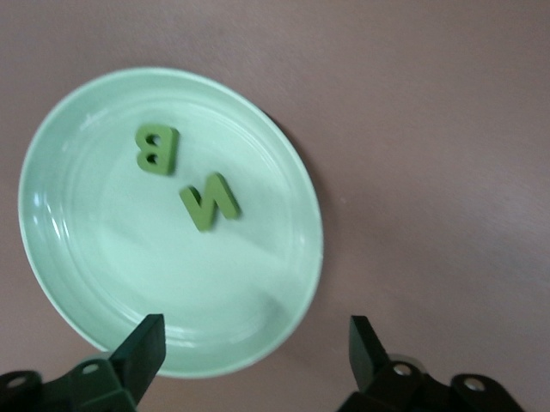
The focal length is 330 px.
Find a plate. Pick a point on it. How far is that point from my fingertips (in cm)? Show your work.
Where the fingertips would meet: at (256, 335), depth ≈ 16.4 cm
Plate: at (310, 223), depth ≈ 19.5 cm
Ahead = object depth − fingertip depth = 19.5 − 16.4 = 3.1 cm
Right of the fingertips ≈ 3.0 cm
Down from the fingertips ≈ -5.4 cm
Straight-line distance = √(ahead² + right² + down²) = √(3.1² + 3.0² + (-5.4)²) = 6.9 cm
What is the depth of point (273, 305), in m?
0.221
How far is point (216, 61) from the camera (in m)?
0.204
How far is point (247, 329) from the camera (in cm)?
22.8
